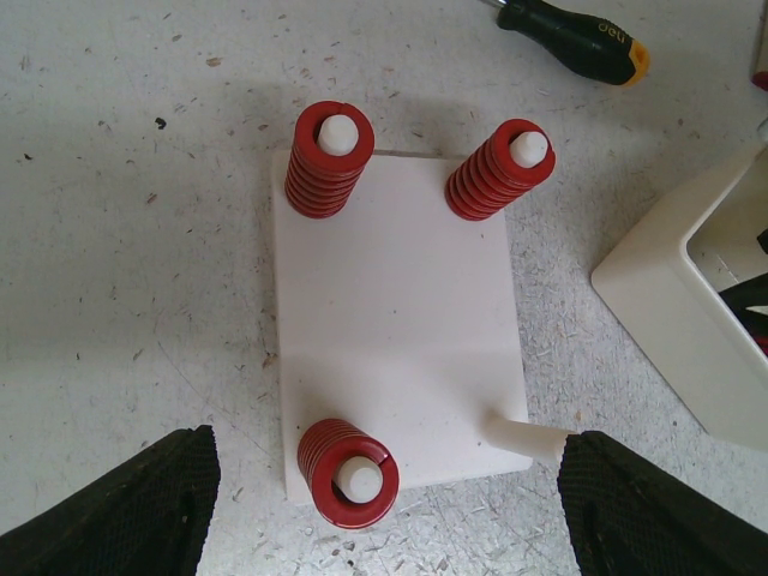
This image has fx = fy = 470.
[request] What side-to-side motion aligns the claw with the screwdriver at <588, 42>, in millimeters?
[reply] 114 right
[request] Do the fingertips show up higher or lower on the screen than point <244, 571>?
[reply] higher
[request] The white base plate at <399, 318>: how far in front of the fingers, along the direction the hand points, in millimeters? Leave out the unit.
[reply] 124
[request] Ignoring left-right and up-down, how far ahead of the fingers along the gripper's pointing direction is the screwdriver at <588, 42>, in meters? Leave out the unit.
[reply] 0.244
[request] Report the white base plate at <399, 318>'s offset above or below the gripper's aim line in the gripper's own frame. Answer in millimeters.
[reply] 35 down
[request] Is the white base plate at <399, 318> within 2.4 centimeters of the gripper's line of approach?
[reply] no
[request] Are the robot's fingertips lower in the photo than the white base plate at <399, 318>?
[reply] yes
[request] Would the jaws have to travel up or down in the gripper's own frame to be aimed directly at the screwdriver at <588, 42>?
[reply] up
